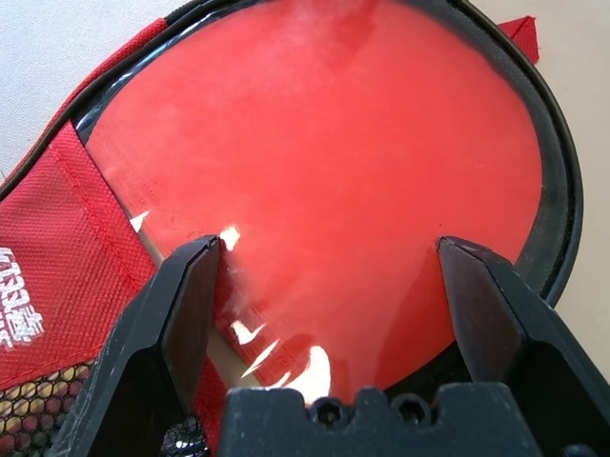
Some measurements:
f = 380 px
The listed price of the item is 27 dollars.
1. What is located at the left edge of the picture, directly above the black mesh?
Red fabric with white characters
2. How far does the camera sit from pixel (359, 226)?
About 132 mm
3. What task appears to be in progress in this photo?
The gripper appears to be approaching a cased paddle, possibly to grasp it.
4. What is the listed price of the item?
The listed price of the item is 27 dollars.
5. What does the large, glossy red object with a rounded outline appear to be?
It appears to be a table tennis paddle inside a clear-fronted case.
